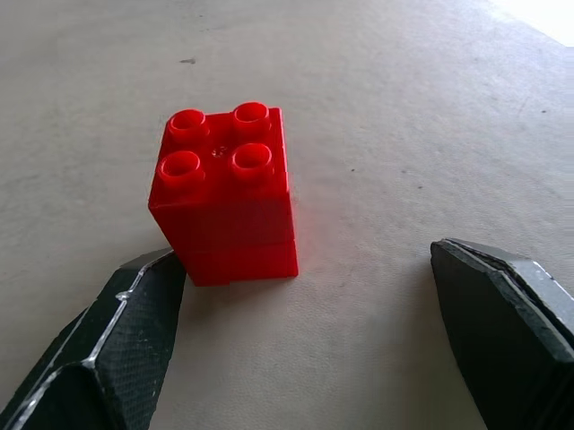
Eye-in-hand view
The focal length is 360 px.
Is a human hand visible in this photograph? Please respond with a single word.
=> No
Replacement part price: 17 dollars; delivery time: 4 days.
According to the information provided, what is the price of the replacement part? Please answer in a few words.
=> 17 dollars
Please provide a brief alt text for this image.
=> Red toy block near dark gripper fingers
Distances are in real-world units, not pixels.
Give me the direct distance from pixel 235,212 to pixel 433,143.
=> 3.4 in
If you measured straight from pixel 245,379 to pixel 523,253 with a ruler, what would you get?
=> 3.3 in
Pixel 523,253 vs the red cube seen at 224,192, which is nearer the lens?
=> the red cube seen at 224,192
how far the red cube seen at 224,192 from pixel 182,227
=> 0.5 in
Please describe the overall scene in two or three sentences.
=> A red toy building block with four round studs on top rests on a plain greyish surface. Two dark gripper fingers extend into view from the lower left and lower right corners. A bright patch is visible in the upper right corner.
